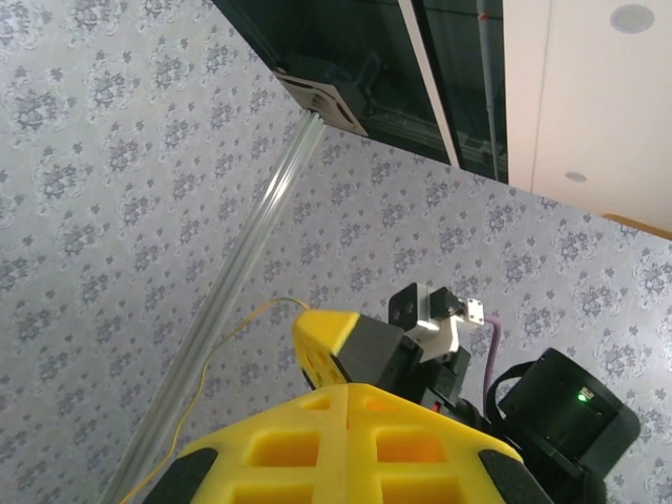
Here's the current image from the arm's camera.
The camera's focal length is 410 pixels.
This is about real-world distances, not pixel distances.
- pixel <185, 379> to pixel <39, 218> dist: 44.1 cm
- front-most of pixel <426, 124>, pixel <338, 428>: pixel <338, 428>
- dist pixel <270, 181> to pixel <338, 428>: 78.8 cm
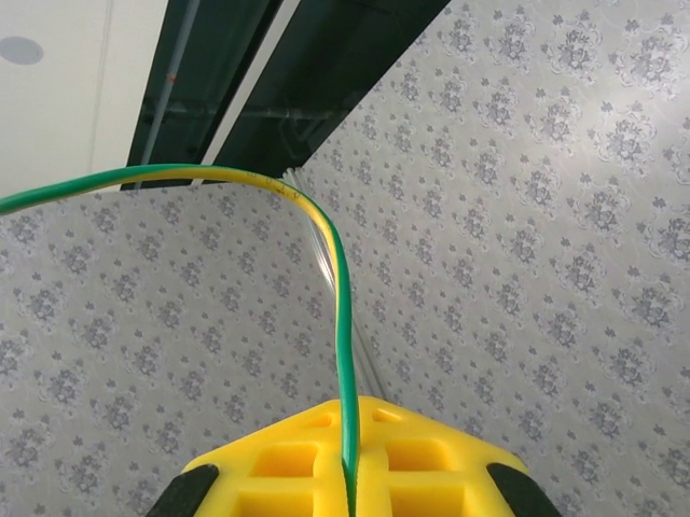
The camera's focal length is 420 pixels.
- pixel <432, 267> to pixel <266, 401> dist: 39.0 cm
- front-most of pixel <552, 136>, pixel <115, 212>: pixel <552, 136>
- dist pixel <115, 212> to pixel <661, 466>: 91.0 cm
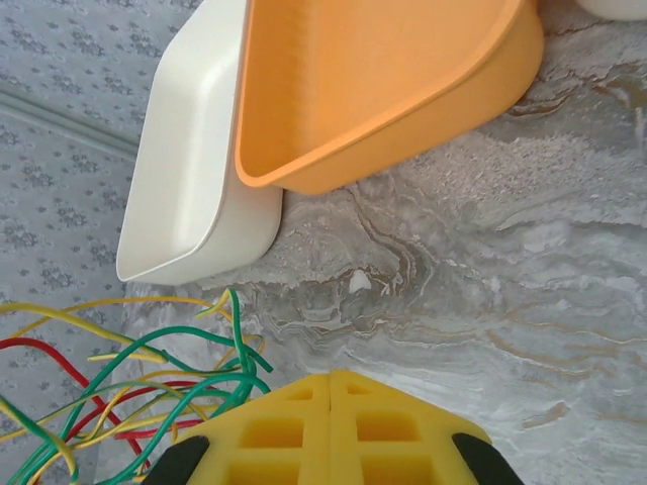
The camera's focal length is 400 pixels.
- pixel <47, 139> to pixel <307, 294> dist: 67.0 cm
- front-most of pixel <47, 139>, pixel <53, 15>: pixel <53, 15>
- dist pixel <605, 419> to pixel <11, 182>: 83.8 cm
